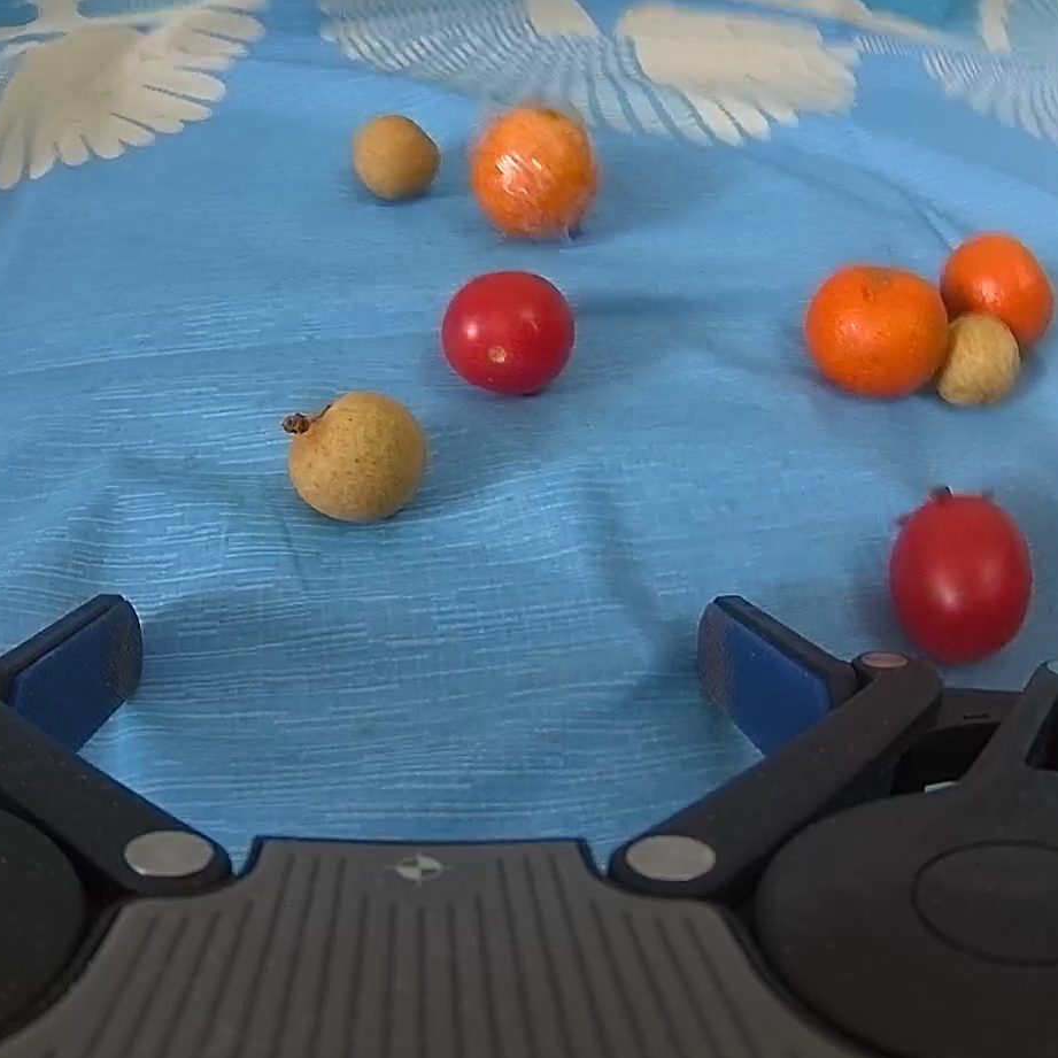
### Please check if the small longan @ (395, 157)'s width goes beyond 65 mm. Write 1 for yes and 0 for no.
0

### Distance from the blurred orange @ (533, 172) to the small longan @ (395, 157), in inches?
About 2.0 in, straight-line.

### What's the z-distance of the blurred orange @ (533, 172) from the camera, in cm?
Depth: 23.1 cm.

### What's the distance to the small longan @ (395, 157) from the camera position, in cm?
Maybe 25.9 cm.

